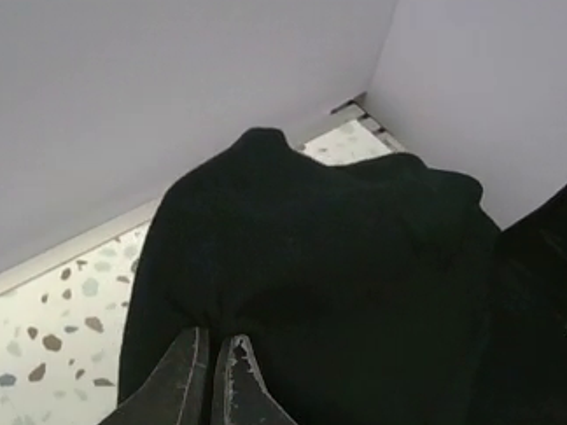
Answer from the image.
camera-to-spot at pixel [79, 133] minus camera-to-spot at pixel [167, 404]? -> around 499 mm
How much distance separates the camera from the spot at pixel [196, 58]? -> around 633 mm
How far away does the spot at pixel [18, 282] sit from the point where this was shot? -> around 629 mm
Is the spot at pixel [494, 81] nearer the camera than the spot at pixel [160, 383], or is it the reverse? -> the spot at pixel [160, 383]
